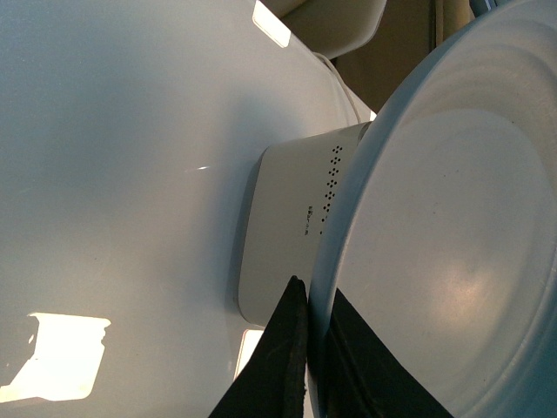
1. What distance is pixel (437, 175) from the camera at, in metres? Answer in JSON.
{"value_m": 0.132}
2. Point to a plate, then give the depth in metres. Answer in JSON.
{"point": [452, 252], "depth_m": 0.146}
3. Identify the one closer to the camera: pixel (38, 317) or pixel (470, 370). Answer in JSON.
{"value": "pixel (470, 370)"}
